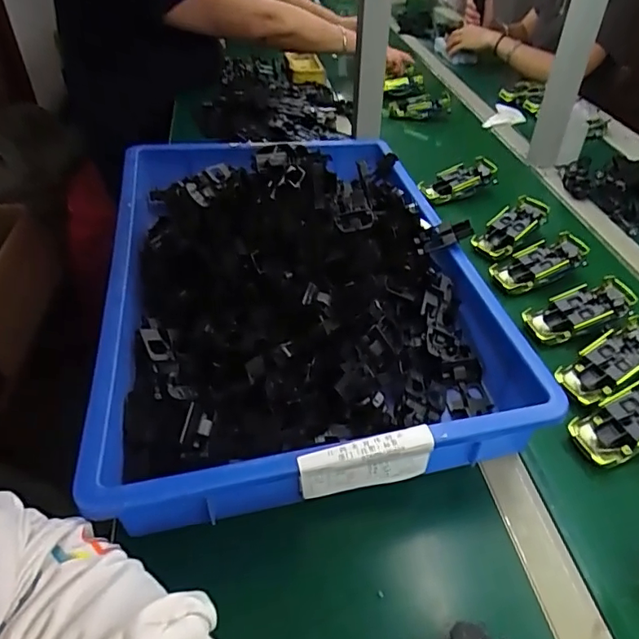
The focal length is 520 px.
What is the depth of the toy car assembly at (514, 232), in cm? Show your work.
Edges: (480, 254), (540, 200)
Real size: about 11.8 cm
Size in the image = sqrt((540 - 480)^2 + (254 - 200)^2) = 81 px
Depth = focal length * real size / size in the image = 520 * 11.8 / 81 = 75.8 cm
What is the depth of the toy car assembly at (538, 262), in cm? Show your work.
Edges: (496, 285), (584, 242)
Real size: about 13.2 cm
Size in the image = sqrt((584 - 496)^2 + (285 - 242)^2) = 98 px
Depth = focal length * real size / size in the image = 520 * 13.2 / 98 = 70.0 cm
